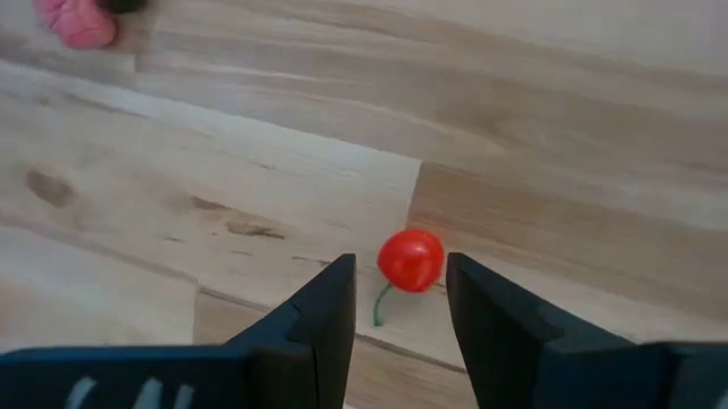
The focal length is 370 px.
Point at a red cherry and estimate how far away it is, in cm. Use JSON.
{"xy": [410, 260], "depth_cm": 14.8}
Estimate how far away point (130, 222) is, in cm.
20.7
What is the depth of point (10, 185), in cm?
22.4
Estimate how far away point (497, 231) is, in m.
0.160
